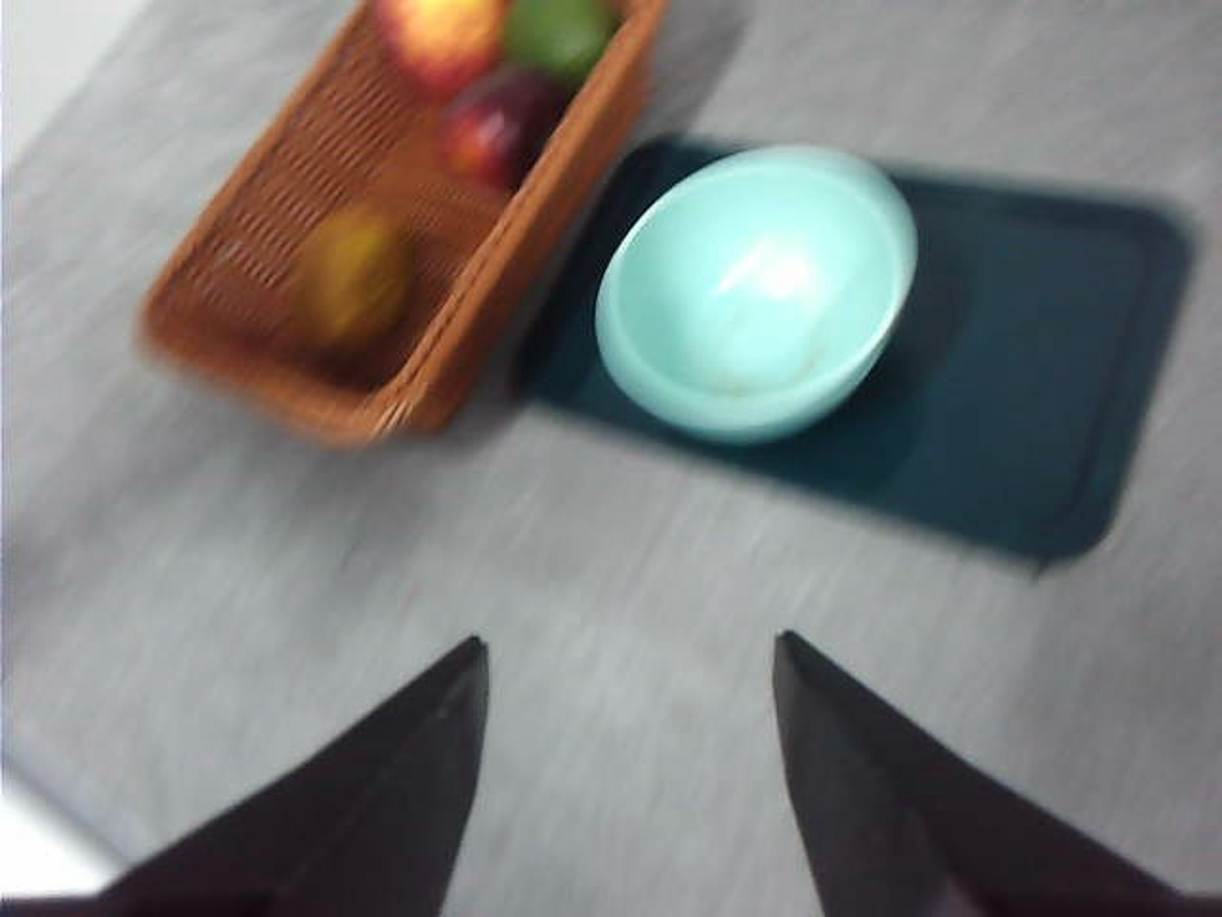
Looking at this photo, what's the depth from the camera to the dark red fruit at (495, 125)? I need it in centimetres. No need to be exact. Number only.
42

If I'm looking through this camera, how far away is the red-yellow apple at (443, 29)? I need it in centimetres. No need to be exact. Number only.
46

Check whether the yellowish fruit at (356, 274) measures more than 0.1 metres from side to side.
no

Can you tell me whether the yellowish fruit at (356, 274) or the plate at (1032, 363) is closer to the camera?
plate

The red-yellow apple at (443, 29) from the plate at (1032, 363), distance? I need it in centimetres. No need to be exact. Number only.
34

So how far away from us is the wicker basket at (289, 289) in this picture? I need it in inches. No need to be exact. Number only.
19

